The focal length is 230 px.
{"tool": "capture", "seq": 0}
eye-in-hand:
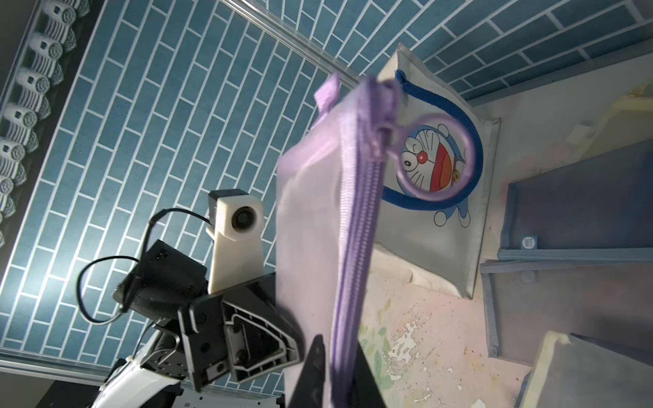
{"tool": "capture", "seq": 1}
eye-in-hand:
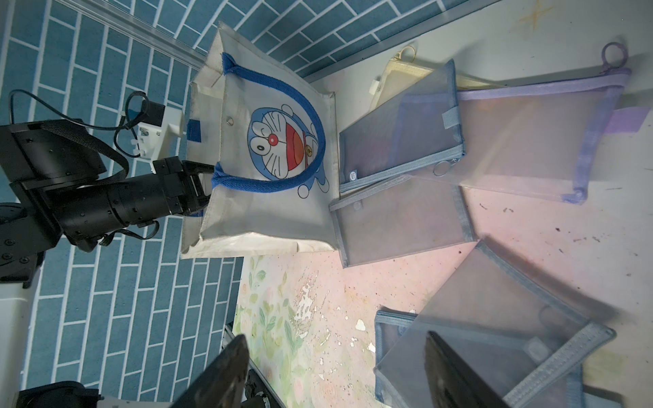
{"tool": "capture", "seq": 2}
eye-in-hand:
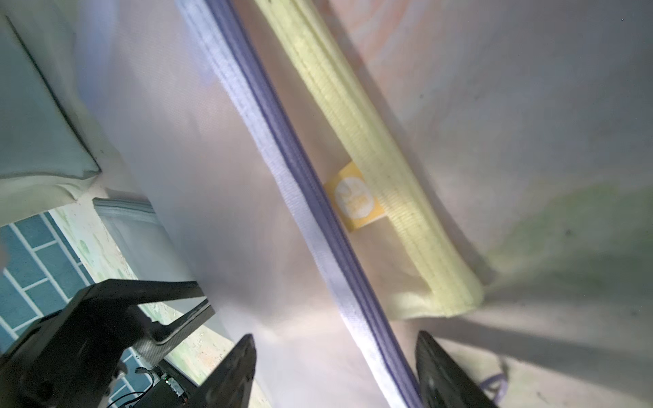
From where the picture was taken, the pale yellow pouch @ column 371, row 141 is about 71 mm away.
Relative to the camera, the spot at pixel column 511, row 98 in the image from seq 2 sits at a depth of 56 mm.
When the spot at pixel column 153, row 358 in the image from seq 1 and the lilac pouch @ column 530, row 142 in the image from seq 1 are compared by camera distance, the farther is the spot at pixel column 153, row 358 in the image from seq 1.
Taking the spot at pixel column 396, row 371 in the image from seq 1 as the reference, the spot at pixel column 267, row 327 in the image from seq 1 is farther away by 249 mm.
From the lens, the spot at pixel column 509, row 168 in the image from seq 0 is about 369 mm away.
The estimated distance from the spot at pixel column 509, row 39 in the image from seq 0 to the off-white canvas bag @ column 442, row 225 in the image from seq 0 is 311 mm.
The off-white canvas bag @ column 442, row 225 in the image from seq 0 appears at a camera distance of 347 mm.
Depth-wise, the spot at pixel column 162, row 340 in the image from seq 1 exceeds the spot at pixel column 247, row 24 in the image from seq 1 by 178 mm.
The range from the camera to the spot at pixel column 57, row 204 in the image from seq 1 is 257 mm.
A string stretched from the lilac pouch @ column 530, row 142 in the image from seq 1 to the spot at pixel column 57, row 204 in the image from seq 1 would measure 532 mm.
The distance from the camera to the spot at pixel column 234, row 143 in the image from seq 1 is 310 mm.
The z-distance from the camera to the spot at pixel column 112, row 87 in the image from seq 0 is 549 mm.
